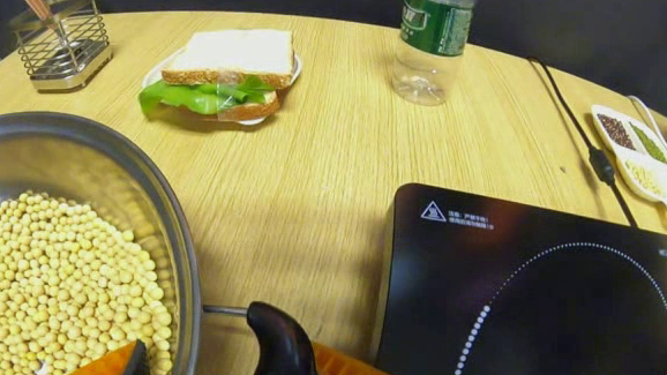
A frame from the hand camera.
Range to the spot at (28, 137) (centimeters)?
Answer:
16.0cm.
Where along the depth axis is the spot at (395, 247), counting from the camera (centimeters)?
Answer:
16.9cm.
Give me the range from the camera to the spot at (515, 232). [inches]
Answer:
7.3in.
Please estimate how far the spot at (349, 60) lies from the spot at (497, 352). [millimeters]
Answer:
336mm.
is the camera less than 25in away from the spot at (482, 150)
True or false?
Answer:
True.
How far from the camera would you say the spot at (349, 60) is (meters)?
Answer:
0.385m.
